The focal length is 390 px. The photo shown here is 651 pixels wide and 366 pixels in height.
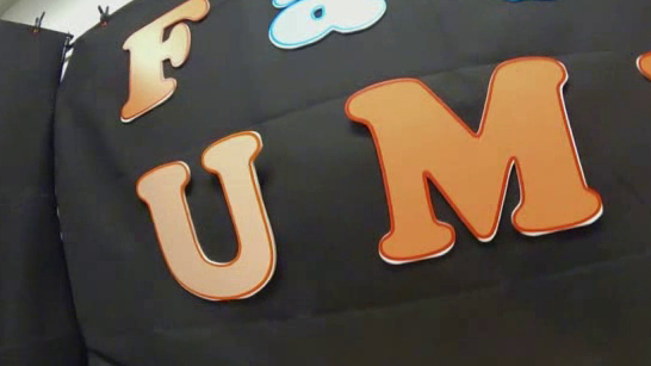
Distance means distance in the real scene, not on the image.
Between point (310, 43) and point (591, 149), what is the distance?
549mm

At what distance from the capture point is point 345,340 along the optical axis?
0.625 m

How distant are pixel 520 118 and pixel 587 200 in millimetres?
185

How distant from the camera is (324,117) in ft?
2.185

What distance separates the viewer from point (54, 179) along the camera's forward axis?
937mm

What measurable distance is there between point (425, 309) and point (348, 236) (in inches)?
7.51

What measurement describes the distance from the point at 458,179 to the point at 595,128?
0.261 m

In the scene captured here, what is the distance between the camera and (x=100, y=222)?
84.0 cm

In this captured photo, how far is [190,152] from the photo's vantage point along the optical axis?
2.507ft

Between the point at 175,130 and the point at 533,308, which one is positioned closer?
the point at 533,308

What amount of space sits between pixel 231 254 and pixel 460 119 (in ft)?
1.628

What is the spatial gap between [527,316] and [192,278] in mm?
647

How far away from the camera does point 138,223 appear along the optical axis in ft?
2.635

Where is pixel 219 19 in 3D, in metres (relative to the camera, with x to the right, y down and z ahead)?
(-0.255, -0.449, 0.812)

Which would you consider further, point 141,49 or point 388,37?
point 141,49

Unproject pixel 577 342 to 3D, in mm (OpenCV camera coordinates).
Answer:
(441, 302, 503)

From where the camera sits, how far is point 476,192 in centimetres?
56.5

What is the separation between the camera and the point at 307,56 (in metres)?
0.703

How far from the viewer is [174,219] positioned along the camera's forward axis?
0.758 metres

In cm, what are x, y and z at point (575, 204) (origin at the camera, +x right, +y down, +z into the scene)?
(39.2, 2.4, 51.0)

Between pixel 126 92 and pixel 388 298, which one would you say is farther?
pixel 126 92
